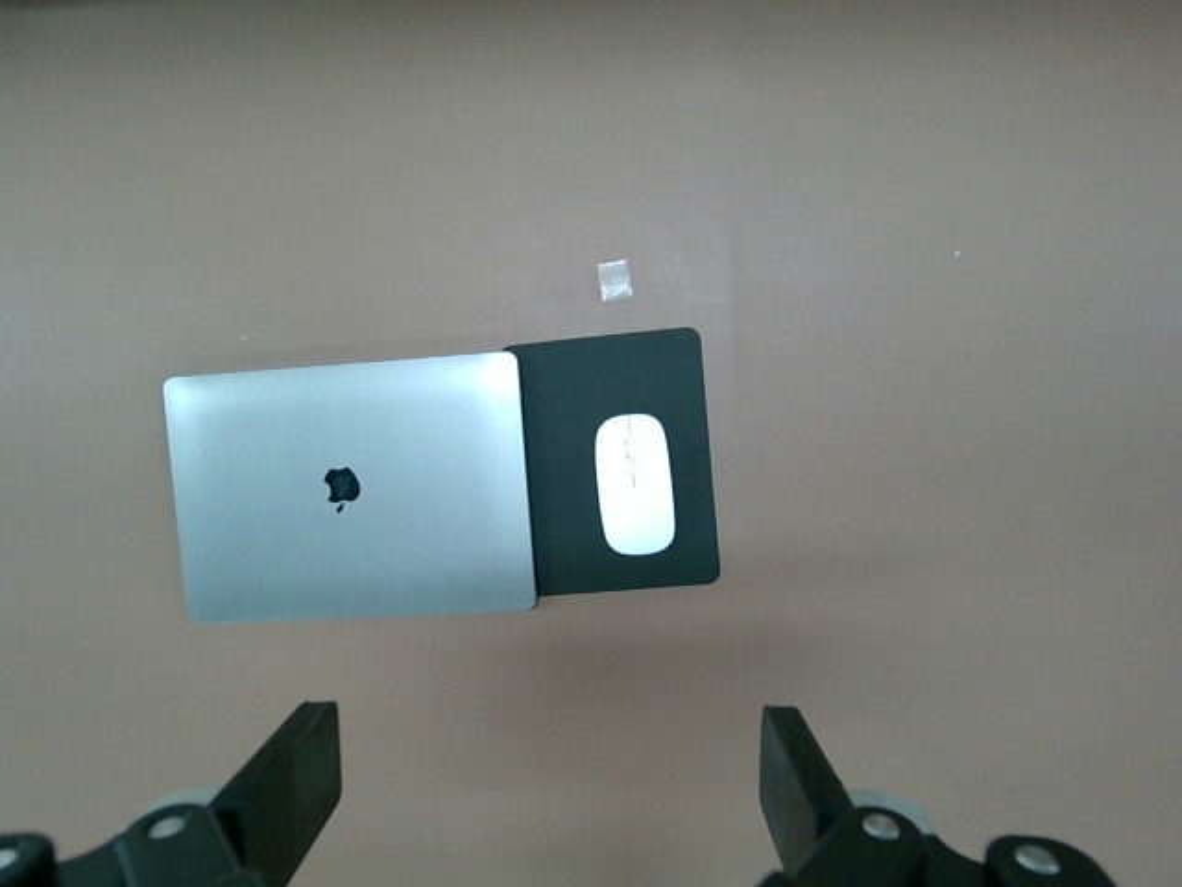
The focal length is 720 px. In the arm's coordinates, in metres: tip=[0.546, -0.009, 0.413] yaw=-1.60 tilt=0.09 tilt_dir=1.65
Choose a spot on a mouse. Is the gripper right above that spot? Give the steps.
Mouse: pixel (634, 479)
Where the gripper would land: (633, 477)
Error right in the image ≈ 0.001 m
Error up in the image ≈ -0.001 m
Image right, in the arm's axes = (cos(yaw), sin(yaw)) = (cos(-1.60), sin(-1.60)) = (-0.029, -1.000)
Image up, in the arm's axes = (-sin(yaw), cos(yaw)) = (1.000, -0.029)
Move = error right × image right + error up × image up = 0.001 × (-0.029, -1.000) + (-0.001) × (1.000, -0.029) = (-0.001, -0.001) m
Goal = tip + move = (0.546, -0.009) + (-0.001, -0.001) = (0.545, -0.010) m
Length of the move = √((-0.001)² + (-0.001)²) = 0.001 m
Lined up (within 0.02 m)? 0.001 < 0.02, so yes
